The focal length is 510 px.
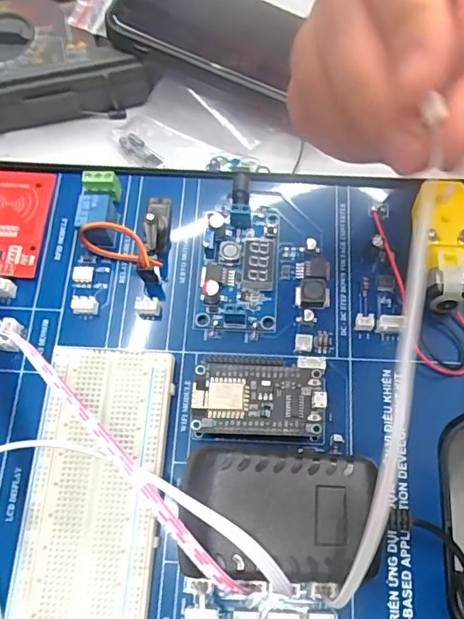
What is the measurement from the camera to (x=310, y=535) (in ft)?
0.58

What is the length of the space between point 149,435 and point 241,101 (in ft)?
0.71

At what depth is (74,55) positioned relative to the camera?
1.080 ft

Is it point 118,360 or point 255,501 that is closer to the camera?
point 255,501

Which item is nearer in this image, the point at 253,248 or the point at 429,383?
the point at 429,383

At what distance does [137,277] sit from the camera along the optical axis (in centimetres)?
26.2

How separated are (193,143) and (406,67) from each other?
229 mm

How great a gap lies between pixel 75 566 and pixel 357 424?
13.4 cm

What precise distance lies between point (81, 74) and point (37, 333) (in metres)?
0.17

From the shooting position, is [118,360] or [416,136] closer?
[416,136]

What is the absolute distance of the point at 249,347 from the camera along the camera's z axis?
0.25 metres

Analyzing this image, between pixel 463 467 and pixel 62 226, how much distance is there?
24.5cm

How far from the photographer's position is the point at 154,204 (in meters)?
0.28

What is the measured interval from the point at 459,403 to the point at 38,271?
0.21m

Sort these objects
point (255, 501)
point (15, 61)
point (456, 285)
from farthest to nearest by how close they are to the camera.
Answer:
point (15, 61), point (456, 285), point (255, 501)

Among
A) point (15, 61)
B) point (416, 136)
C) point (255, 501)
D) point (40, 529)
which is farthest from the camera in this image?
point (15, 61)

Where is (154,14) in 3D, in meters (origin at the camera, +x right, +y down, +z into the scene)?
(-0.046, -0.177, 0.342)

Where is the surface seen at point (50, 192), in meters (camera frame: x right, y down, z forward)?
(-0.095, -0.059, 0.285)

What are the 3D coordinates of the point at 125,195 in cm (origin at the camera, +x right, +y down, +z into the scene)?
(-5.6, -5.9, 28.6)

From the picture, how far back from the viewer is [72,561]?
0.656 feet

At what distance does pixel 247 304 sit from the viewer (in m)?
0.25

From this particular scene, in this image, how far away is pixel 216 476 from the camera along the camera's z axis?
0.18 metres

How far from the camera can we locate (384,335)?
24.5 cm
